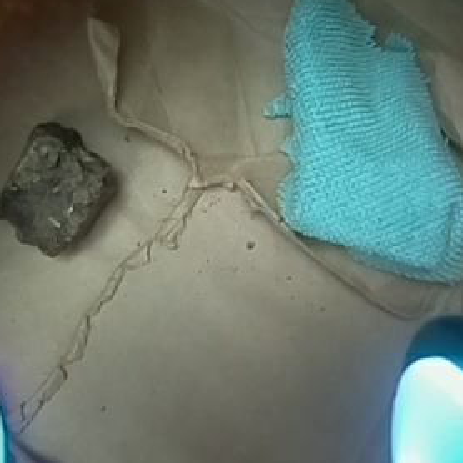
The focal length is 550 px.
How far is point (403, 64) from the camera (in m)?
0.18
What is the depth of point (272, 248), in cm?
18.9
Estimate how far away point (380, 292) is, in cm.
18.0
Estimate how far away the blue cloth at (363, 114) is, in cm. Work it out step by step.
Real size: about 8.7 cm
Edge pixels: (350, 2), (383, 270)
Size in pixels = sqrt((383 - 350)^2 + (270 - 2)^2) = 270 px
Depth = focal length * real size / size in pixels = 550 * 8.7 / 270 = 17.7 cm
